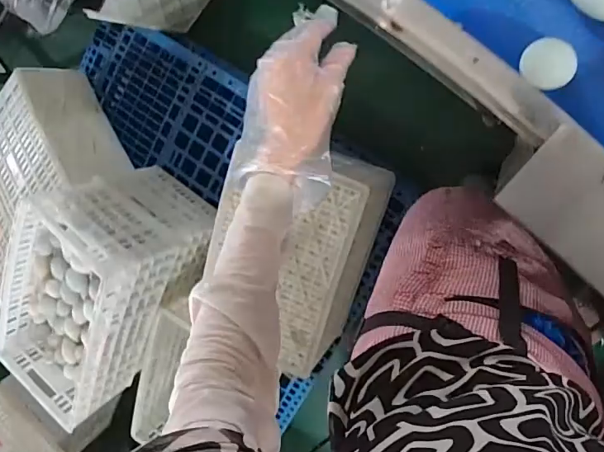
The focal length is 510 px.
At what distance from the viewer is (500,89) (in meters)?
0.414

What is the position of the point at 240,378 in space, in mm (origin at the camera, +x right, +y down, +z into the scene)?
(-49, 111, 368)

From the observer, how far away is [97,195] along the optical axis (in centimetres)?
117.9

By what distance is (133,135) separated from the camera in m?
1.471

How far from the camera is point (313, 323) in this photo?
107.6 centimetres

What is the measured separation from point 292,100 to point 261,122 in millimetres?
32

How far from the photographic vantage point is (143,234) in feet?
3.649

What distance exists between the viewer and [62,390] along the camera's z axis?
1150mm

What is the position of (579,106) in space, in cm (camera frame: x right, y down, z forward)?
(25.3, -12.2, 42.0)

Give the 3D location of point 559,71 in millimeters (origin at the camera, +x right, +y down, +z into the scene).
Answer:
(219, -146, 397)

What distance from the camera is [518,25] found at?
419 millimetres

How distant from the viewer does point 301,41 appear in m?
0.429

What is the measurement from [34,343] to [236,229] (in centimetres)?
114.9

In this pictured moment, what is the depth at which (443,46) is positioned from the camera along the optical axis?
17.04 inches
